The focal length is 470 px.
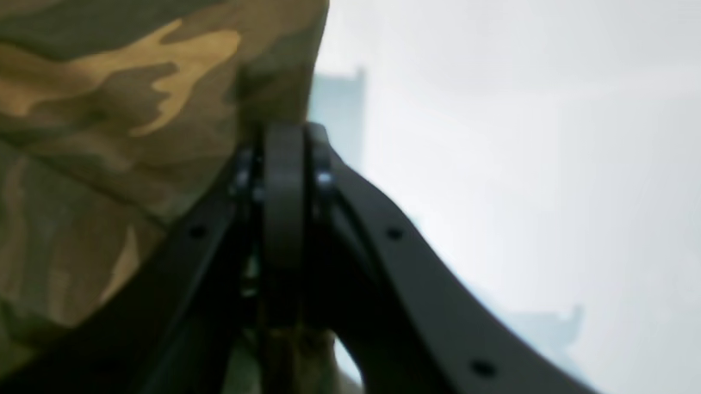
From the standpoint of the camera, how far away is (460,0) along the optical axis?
13.2cm

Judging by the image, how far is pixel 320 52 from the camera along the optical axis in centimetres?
12.6

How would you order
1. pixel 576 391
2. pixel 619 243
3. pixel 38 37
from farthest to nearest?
pixel 619 243
pixel 38 37
pixel 576 391

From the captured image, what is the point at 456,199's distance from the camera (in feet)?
0.488

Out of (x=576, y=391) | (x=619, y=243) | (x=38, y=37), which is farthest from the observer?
(x=619, y=243)

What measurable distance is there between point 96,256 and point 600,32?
0.502ft

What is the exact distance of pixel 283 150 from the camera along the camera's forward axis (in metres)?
0.097

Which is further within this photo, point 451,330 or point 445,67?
point 445,67

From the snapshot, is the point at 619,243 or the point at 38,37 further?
the point at 619,243

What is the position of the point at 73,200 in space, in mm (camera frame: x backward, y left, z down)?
(-122, 77, 1)

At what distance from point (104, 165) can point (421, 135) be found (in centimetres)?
9.0

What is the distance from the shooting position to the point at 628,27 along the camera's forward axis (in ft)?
0.460

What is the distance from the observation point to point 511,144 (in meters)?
0.146

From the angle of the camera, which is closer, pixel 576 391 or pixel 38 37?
pixel 576 391

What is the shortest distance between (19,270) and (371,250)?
0.337 ft

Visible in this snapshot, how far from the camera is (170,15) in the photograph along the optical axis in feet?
0.393

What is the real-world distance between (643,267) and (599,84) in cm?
6.3

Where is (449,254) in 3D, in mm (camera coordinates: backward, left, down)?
(-154, -31, 18)

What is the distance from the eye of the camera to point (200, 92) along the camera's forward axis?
0.121 m

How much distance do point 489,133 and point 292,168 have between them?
2.87 inches

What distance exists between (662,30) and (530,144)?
46mm

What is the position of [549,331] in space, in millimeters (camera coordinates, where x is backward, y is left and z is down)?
(-167, -66, 45)

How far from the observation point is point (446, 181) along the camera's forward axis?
0.481ft
